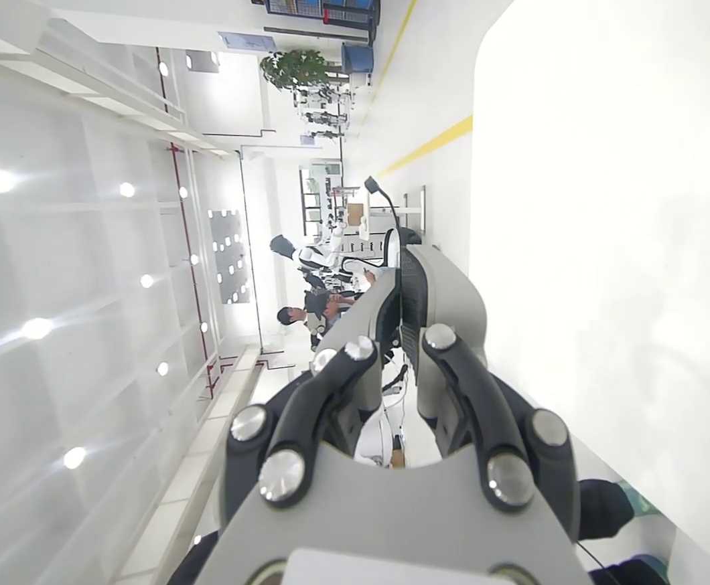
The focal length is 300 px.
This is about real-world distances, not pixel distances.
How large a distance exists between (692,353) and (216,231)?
296.24 inches

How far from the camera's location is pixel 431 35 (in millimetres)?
2264

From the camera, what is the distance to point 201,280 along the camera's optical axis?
6755mm

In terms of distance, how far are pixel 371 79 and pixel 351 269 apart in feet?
11.47

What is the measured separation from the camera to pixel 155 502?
5.31 meters

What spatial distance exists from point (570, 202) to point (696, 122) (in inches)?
5.23

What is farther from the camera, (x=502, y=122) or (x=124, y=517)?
(x=124, y=517)

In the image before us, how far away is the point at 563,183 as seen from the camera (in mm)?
321

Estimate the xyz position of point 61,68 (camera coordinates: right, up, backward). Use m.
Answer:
(-3.654, 2.873, -4.111)

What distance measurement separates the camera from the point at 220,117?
6349 mm

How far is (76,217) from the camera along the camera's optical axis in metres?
4.62

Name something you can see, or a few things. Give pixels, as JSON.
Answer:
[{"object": "tie", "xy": [372, 185]}]

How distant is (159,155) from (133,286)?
2.59 meters

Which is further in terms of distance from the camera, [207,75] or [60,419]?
[207,75]

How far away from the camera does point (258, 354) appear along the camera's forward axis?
729.9cm

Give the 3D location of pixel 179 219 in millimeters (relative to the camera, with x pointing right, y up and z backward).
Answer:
(-3435, 1517, -6474)

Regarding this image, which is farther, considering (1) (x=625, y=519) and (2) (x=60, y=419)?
(2) (x=60, y=419)

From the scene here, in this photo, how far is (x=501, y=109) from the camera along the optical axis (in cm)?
43.0
